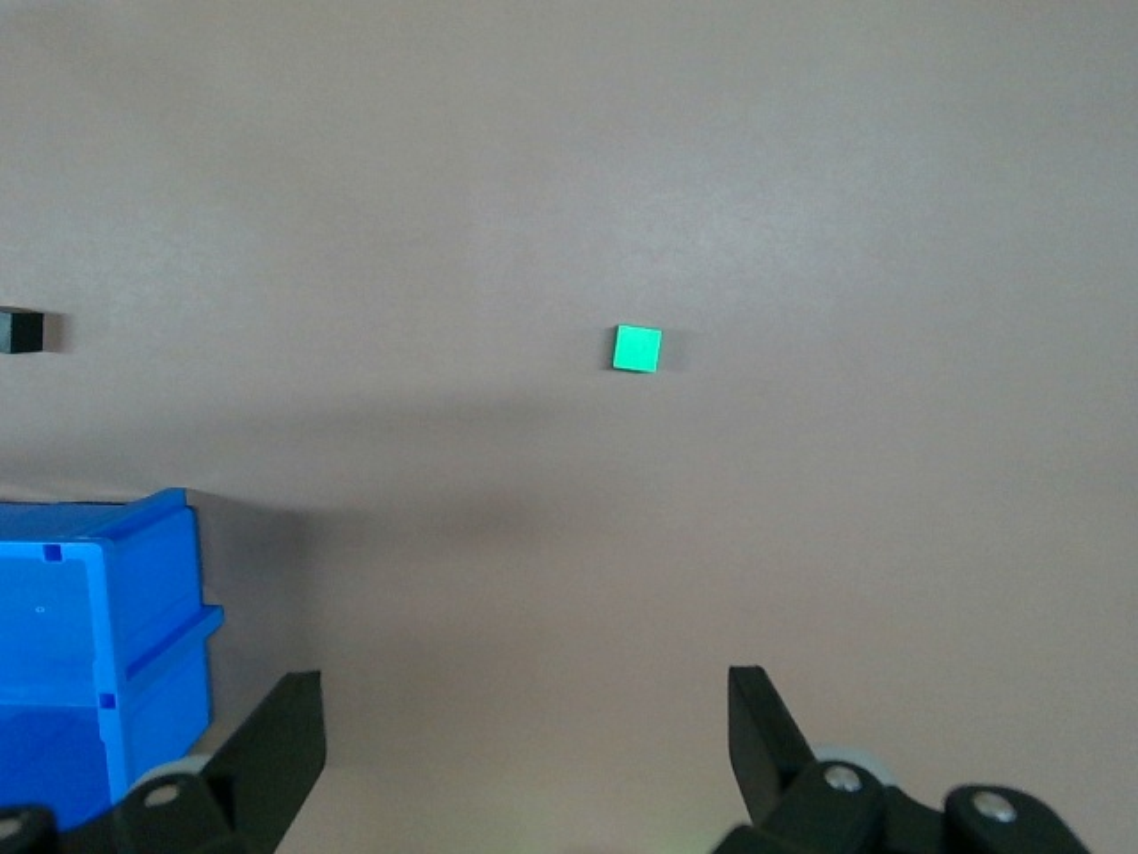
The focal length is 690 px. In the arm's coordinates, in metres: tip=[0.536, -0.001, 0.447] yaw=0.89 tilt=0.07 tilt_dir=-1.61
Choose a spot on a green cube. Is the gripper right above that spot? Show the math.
Green cube: at (637, 351)
Where the gripper would land: (586, 415)
Gap right in the picture ≈ 0.044 m
Gap up in the picture ≈ 0.057 m
Picture right, in the arm's axes = (cos(yaw), sin(yaw)) = (cos(0.89), sin(0.89)) = (0.629, 0.777)
Picture up, in the arm's axes = (-sin(yaw), cos(yaw)) = (-0.777, 0.629)
Move = gap right × picture right + gap up × picture up = 0.044 × (0.629, 0.777) + 0.057 × (-0.777, 0.629) = (-0.017, 0.070) m
New position = tip + move = (0.536, -0.001) + (-0.017, 0.070) = (0.519, 0.069) m
Length of the move = √((-0.017)² + 0.070²) = 0.072 m
Lined up (within 0.02 m)? 0.072 ≥ 0.02, so no
